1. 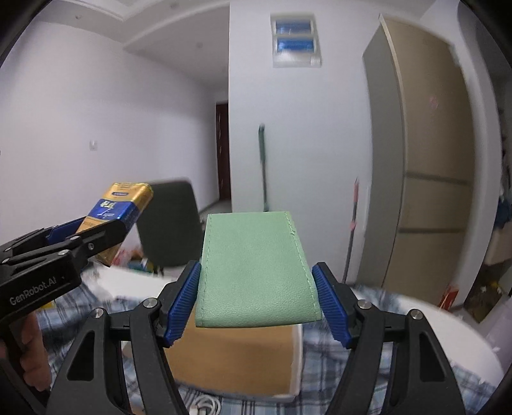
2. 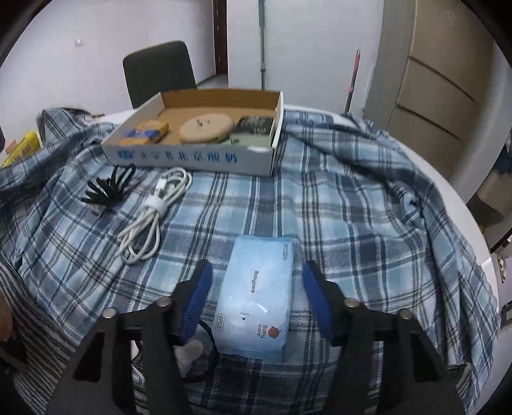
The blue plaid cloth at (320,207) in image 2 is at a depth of 19cm.
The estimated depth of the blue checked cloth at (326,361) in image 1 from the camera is 21cm.
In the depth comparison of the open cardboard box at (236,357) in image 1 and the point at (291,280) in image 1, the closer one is the point at (291,280) in image 1.
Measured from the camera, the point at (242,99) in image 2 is 31cm away.
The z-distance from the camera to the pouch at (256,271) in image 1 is 11cm.
